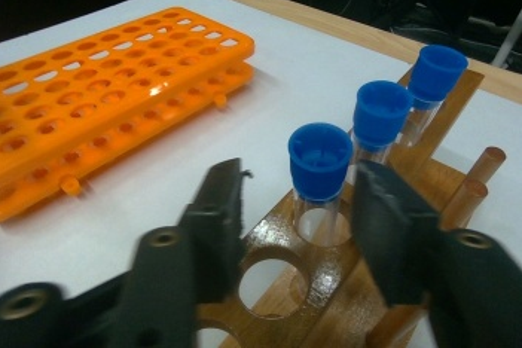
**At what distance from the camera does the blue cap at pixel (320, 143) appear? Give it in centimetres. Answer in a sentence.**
In camera coordinates, the blue cap at pixel (320, 143) has a depth of 7.3 cm.

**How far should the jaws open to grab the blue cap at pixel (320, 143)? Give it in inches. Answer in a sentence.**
The estimated width of the blue cap at pixel (320, 143) is 0.5 in.

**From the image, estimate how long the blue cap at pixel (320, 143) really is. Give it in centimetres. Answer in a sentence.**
The true length of the blue cap at pixel (320, 143), not its pixel size, is 1.8 cm.

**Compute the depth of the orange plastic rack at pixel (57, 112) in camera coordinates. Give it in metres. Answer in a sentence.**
The orange plastic rack at pixel (57, 112) has a depth from the camera of 0.220 m.

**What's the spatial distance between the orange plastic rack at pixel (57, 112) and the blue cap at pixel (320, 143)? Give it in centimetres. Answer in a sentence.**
The distance of the orange plastic rack at pixel (57, 112) from the blue cap at pixel (320, 143) is about 21.7 cm.

